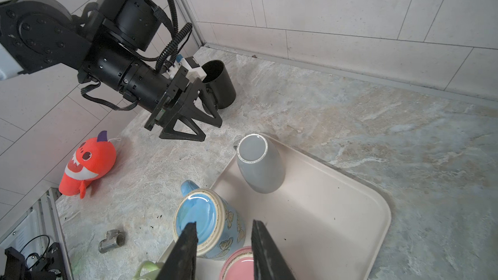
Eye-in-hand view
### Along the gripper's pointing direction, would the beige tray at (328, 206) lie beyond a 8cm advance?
Yes.

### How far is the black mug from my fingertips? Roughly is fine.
Distance from the fingertips to the black mug: 40cm.

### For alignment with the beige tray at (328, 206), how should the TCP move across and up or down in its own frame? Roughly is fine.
The in-plane displacement from the gripper axis to the beige tray at (328, 206) amounts to 18cm right and 17cm down.

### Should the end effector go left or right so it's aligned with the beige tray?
To line up with the beige tray, the gripper must shift right.

